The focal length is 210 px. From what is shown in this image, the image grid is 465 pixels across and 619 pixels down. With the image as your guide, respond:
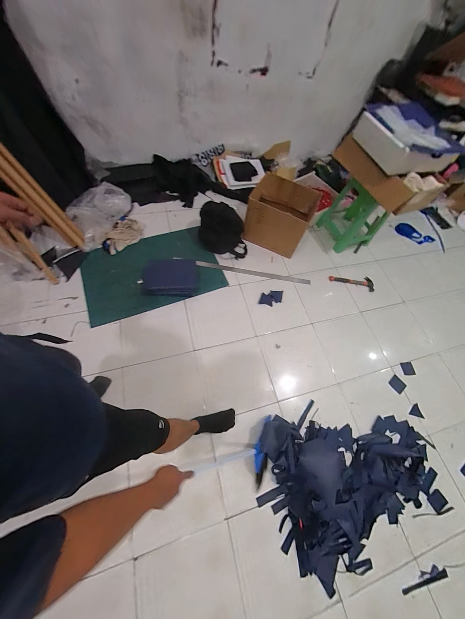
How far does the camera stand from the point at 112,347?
1213mm

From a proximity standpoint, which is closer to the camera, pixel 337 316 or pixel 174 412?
pixel 174 412

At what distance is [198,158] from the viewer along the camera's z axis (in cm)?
176.1

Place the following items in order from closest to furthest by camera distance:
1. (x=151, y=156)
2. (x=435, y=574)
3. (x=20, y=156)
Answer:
1. (x=435, y=574)
2. (x=20, y=156)
3. (x=151, y=156)

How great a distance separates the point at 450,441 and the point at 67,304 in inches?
92.42

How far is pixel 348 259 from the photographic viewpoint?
1.685 metres

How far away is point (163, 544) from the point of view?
867mm

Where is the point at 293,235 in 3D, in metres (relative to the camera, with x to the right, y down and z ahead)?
(0.427, -0.513, 1.425)

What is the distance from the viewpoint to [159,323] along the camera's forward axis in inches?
51.25

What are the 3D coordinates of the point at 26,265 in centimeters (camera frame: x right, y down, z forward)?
(-124.2, -26.3, 127.5)

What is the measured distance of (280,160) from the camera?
72.99 inches

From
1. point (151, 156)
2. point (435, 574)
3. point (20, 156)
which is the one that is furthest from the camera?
point (151, 156)

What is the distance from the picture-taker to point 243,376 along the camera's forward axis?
1.222m

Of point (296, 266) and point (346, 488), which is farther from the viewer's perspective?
point (296, 266)

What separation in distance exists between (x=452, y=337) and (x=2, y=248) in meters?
3.431

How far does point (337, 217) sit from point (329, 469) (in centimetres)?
177.2

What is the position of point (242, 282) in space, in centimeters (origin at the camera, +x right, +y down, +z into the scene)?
(7.2, -19.8, 148.2)

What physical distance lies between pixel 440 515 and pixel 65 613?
64.63 inches

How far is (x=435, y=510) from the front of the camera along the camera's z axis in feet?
3.166

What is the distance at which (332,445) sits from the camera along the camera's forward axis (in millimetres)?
1045

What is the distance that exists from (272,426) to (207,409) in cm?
35.8

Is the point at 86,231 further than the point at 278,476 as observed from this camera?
Yes

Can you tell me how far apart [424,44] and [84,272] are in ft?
9.639
